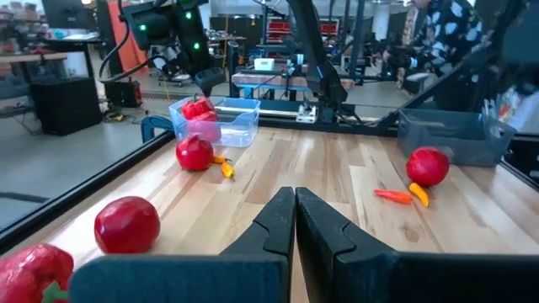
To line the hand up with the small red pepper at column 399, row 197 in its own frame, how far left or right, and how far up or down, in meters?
right: 0.190 m, down: 0.154 m
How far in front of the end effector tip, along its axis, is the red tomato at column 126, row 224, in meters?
0.148 m
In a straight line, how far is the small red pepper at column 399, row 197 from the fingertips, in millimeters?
372 mm
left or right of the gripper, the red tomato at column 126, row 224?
left
